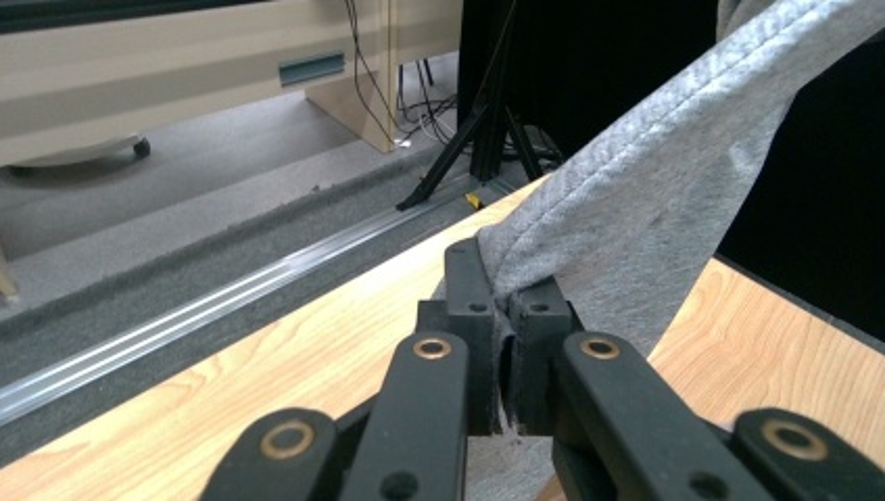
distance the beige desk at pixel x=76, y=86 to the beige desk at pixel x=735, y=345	50.1 inches.
